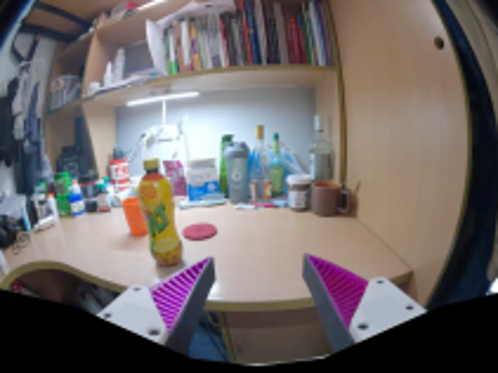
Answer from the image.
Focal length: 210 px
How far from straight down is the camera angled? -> 76 degrees
